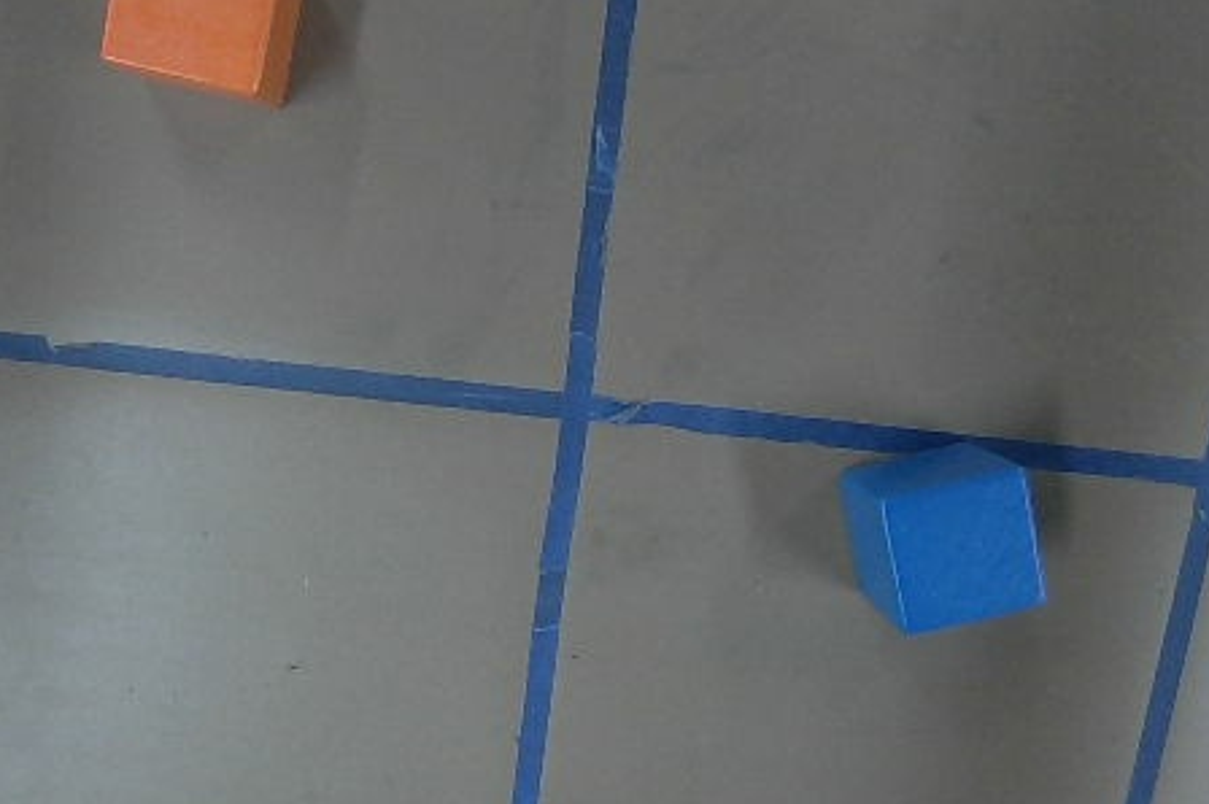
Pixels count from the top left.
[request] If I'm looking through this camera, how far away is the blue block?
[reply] 0.414 metres
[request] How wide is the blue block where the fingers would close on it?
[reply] 0.066 metres
